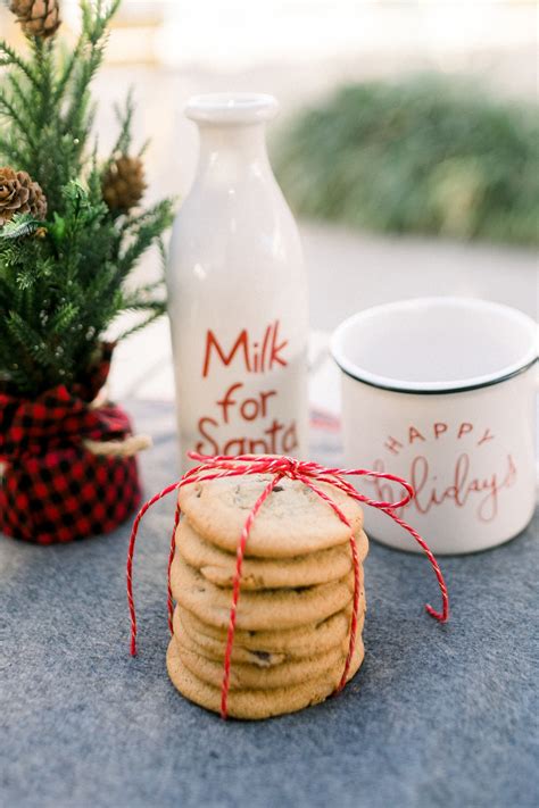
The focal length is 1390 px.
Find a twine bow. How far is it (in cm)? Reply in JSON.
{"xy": [279, 473], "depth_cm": 60.8}
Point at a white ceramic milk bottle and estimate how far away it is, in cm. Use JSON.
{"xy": [239, 291], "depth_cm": 69.3}
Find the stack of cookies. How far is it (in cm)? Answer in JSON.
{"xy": [270, 594], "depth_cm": 57.7}
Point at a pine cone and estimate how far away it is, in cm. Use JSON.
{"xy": [124, 183], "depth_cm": 70.2}
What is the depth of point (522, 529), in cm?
71.0
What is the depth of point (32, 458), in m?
0.705
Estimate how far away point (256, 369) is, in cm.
71.0
